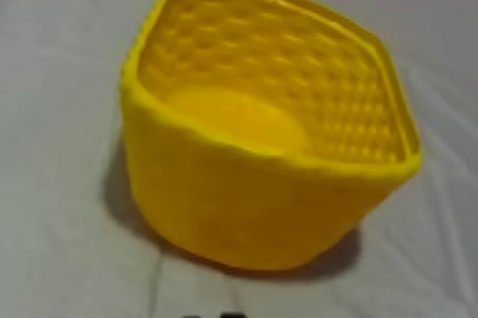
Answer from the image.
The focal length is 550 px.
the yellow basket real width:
6 inches
